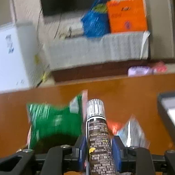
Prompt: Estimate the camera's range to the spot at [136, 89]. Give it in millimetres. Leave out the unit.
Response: 525

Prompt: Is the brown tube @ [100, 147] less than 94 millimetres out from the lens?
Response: No

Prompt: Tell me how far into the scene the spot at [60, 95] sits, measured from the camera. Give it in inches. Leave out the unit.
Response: 23.2

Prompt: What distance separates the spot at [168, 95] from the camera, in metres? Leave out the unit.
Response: 0.367

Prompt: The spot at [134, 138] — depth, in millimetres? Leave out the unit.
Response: 231

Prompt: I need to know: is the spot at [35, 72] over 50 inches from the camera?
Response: Yes

